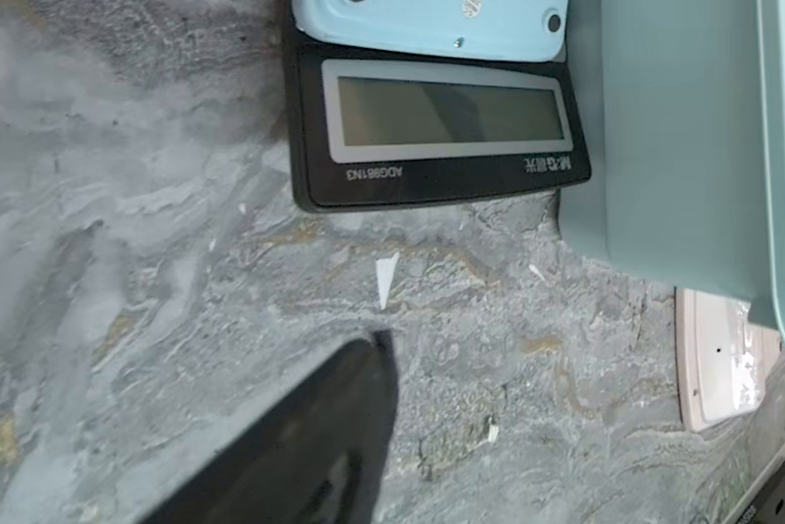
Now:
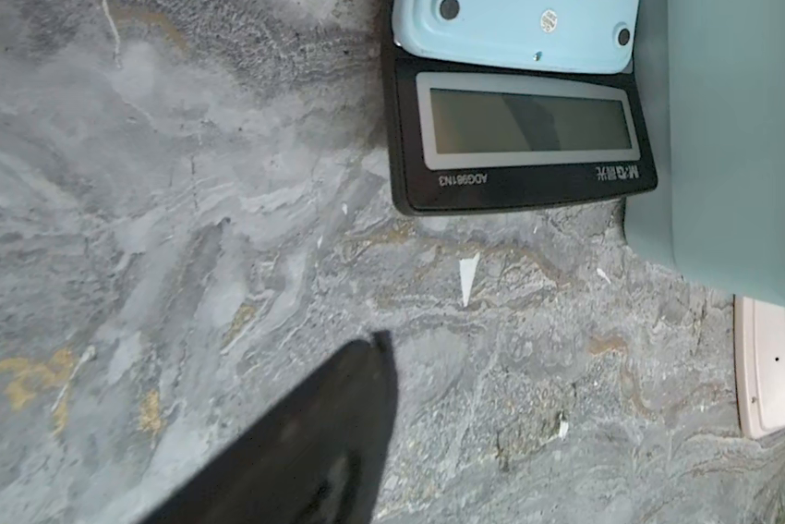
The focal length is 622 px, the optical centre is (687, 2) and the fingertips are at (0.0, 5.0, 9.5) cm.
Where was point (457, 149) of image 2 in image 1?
[368, 141]
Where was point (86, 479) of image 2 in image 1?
out of view
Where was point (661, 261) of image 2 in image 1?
[597, 255]
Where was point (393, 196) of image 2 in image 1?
[295, 192]
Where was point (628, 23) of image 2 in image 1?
[559, 9]
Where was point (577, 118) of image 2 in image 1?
[504, 108]
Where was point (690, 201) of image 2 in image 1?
[625, 193]
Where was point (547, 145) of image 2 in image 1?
[470, 136]
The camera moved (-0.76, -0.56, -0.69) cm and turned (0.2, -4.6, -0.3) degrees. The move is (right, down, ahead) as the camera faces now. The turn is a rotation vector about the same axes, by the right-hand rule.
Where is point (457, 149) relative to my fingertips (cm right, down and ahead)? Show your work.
In image 1: (368, 141)
Lens distortion: small
With the camera's turn undone = (368, 141) rotated by (-0.2, 4.6, 0.3) degrees = (428, 137)
Disparity in x = 428 - 457 = -29 px
Pixels from centre = 428 - 687 = -259 px
Depth = (focal length * move right - pixels from centre * move ahead) / disparity = (622 * (-0.76) - (-259) * (-0.69)) / (-29) = (-472.72 - 178.71) / (-29) = -651.43 / (-29) = 22.5 cm
Right of the camera ≈ -8.3 cm
Down from the camera ≈ 4.9 cm
From the fingertips = (right, down, depth) - fingertips = (-8.3, 4.9, 22.5) - (0.0, 5.0, 9.5) = (-8.3, -0.1, 13.0) cm
Between the fingers? no
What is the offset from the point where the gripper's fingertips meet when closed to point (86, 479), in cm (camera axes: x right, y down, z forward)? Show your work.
In image 1: out of view, so can't triangulate
Depth by eye ≈ 16.3 cm
Right of the camera ≈ -15.9 cm
Down from the camera ≈ 11.7 cm
From the fingertips = (right, down, depth) - fingertips = (-15.9, 11.7, 16.3) - (0.0, 5.0, 9.5) = (-15.9, 6.7, 6.8) cm
Between the fingers? no
